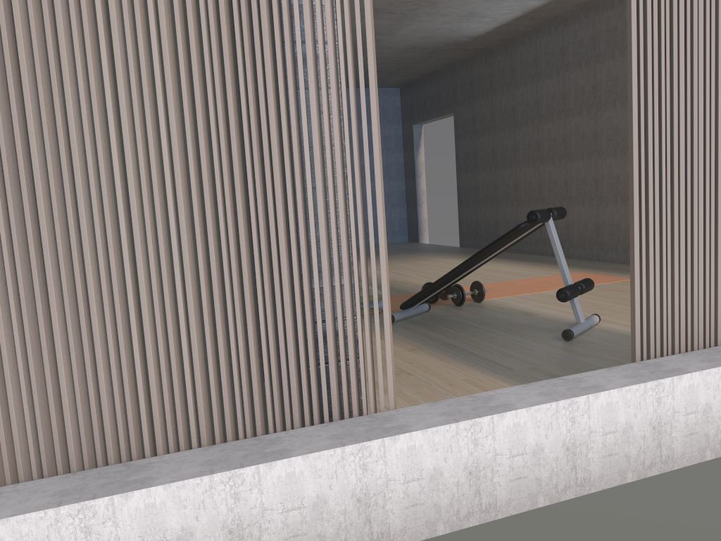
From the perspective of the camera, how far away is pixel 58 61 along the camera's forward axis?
150 centimetres

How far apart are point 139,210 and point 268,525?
0.85 metres

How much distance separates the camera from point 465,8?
6545mm

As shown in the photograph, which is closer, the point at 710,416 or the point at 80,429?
the point at 80,429

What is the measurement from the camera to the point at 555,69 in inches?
286

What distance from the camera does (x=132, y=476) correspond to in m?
1.50

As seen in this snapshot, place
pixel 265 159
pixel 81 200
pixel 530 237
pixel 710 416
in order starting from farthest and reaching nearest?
1. pixel 530 237
2. pixel 710 416
3. pixel 265 159
4. pixel 81 200

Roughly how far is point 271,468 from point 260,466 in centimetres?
3

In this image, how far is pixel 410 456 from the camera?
5.49ft

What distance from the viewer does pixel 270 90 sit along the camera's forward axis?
5.45 ft

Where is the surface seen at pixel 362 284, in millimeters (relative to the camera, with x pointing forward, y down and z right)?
(1807, 40, 7)

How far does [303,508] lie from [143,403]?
1.61 ft

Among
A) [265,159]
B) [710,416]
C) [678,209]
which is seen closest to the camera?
[265,159]

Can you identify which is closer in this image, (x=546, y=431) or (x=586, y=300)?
(x=546, y=431)

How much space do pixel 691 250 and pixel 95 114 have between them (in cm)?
202

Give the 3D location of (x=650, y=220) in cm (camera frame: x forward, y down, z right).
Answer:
(217, -17, 101)

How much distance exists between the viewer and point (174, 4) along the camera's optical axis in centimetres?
156

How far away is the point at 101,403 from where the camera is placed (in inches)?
62.3

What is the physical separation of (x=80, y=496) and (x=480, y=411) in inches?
41.5

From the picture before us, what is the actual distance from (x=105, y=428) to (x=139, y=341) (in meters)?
0.24

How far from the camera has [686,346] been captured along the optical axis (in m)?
2.29

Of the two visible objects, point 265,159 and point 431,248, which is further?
point 431,248

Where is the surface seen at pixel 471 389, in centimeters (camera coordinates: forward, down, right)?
(280, 54, 50)
